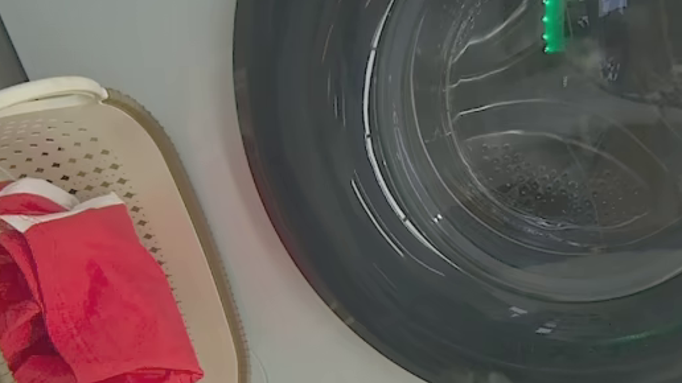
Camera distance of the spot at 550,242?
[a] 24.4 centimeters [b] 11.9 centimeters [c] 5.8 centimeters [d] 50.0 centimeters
[d]
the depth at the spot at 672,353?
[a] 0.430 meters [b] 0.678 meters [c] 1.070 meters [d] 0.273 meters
[a]
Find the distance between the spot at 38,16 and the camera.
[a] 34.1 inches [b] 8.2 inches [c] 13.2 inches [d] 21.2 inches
[d]
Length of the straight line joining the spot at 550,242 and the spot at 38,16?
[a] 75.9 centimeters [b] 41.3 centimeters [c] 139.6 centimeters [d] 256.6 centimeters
[b]
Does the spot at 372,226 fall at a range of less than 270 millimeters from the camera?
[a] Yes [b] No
[b]
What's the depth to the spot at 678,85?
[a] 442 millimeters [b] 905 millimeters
[a]
